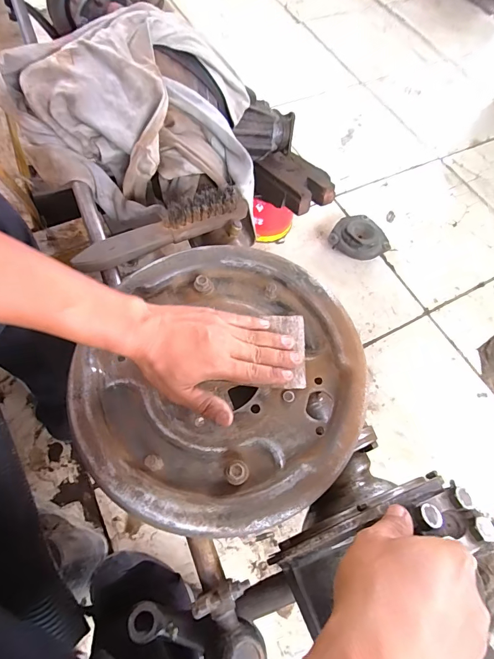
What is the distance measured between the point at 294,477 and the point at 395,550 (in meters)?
0.138

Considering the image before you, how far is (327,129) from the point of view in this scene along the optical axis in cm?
106.6

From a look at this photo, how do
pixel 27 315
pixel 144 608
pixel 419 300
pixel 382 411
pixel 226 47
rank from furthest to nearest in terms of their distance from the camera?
pixel 226 47 > pixel 419 300 > pixel 382 411 > pixel 144 608 > pixel 27 315

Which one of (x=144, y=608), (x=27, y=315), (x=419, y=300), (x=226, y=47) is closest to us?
(x=27, y=315)

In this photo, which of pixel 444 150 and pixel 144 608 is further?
pixel 444 150

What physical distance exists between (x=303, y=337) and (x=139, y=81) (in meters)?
0.398

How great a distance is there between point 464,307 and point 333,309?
610 mm

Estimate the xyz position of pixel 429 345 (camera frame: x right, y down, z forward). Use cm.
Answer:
(40.4, 3.5, 81.1)

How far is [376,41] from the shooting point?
120.6 centimetres

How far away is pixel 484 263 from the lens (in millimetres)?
896

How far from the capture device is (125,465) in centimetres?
34.3

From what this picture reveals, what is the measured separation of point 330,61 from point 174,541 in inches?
56.34

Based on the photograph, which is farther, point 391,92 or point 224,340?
point 391,92

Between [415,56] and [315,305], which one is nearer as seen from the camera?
[315,305]

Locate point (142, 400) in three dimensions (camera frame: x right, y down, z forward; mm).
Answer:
(-108, 73, 377)

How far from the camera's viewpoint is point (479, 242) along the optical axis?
92.2 centimetres

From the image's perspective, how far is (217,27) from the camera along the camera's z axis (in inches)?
46.27

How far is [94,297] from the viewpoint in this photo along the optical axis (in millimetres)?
317

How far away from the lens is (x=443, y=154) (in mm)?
1052

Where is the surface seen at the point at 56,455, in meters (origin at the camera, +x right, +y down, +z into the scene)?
(-0.344, 0.228, 0.663)

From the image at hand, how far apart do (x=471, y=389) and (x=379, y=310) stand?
0.808 ft

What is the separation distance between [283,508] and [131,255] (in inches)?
12.79

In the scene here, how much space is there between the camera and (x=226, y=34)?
1193 millimetres
